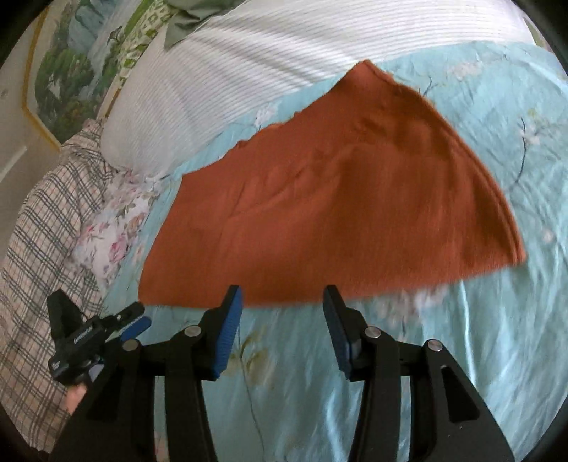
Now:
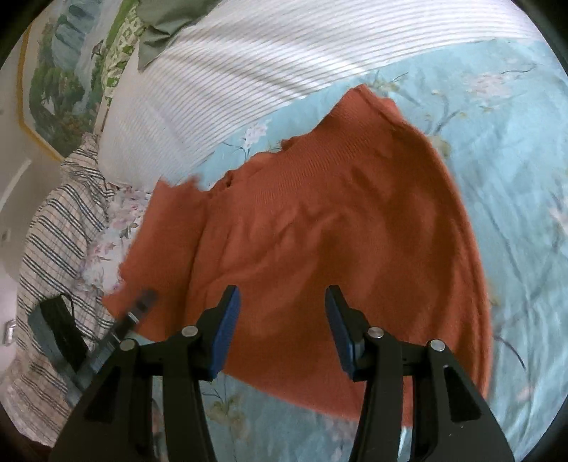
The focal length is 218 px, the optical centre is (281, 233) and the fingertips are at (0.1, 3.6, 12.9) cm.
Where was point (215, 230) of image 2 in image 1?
[228, 188]
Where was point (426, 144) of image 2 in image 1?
[421, 98]
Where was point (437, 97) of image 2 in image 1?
[423, 77]
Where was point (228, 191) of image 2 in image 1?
[241, 153]
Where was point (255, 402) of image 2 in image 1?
[282, 325]
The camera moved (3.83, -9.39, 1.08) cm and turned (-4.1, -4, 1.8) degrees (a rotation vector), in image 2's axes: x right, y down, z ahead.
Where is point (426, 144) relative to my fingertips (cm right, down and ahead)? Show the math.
In image 1: (421, 98)
Lens distortion: too large to triangulate
Depth by eye: about 13.4 cm
Right of the camera: about 11.5 cm
Down from the camera: about -7.0 cm
Offset = (right, down, depth) - fingertips = (11.5, -7.0, 13.4) - (0.1, 3.6, 12.9) = (11.4, -10.6, 0.5) cm
Would the fingertips close on that exact spot? no
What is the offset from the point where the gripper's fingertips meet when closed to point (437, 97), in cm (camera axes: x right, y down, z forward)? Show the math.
In image 1: (423, 77)
Lens distortion: too large to triangulate
Depth by eye: about 15.9 cm
Right of the camera: about 17.2 cm
Down from the camera: about -15.0 cm
Offset = (right, down, depth) - fingertips = (17.2, -15.0, 15.9) - (0.1, 3.6, 12.9) = (17.1, -18.6, 3.0) cm
Would the fingertips close on that exact spot? no
